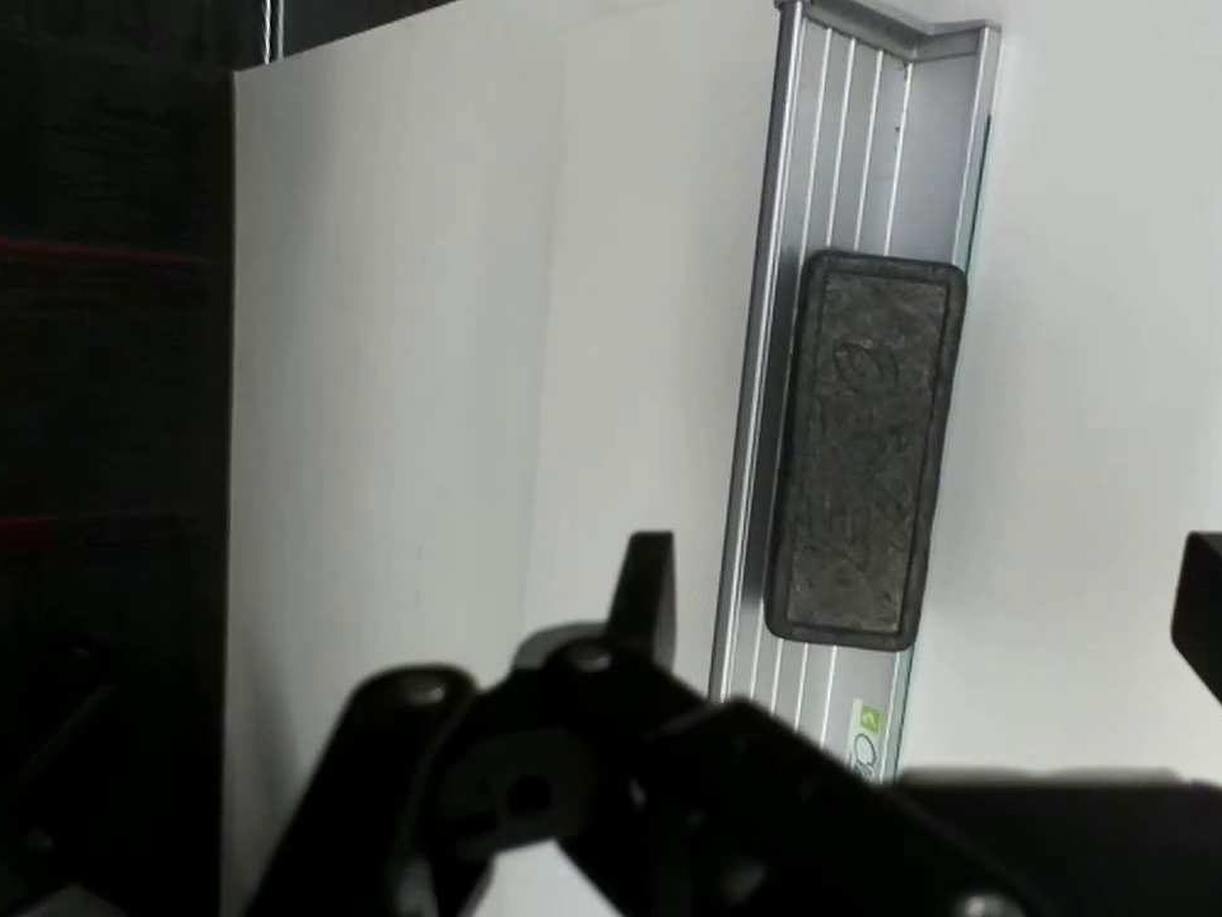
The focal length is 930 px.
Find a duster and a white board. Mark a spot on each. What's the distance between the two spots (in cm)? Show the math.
Duster: at (868, 451), depth ≈ 31.5 cm
White board: at (1110, 383), depth ≈ 31.4 cm
Offset in the image plane ≈ 8.4 cm
Depth offset = 31.5 - 31.4 = 0.1 cm
Total distance = √(offset in the image plane² + depth offset²) = √(8.4² + 0.1²) = 8.4 cm
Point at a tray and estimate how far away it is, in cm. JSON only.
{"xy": [868, 180], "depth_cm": 33.5}
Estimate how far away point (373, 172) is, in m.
0.694
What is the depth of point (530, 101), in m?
0.529
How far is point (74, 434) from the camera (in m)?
1.034
